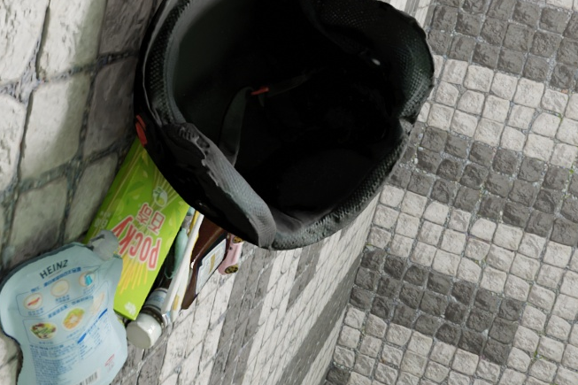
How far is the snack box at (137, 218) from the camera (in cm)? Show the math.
Edge pixels: (135, 139), (130, 319)
Actual size ~ 17.0 cm
Size in the image = sqrt((135 - 130)**2 + (319 - 139)**2) = 180 px
Focal length ~ 810 px
Depth = focal length * actual size / size in the image = 810 * 17.0 / 180 = 76.5 cm
